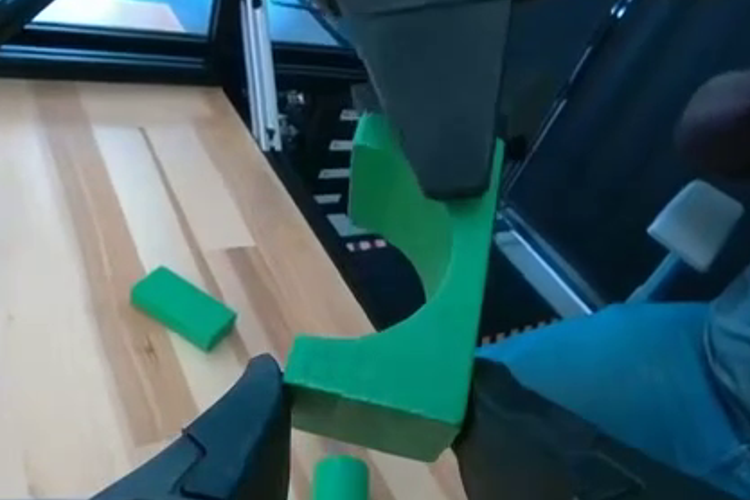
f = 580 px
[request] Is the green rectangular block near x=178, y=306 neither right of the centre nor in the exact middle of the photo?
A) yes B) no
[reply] A
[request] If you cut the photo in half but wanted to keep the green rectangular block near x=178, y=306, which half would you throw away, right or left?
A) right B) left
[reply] A
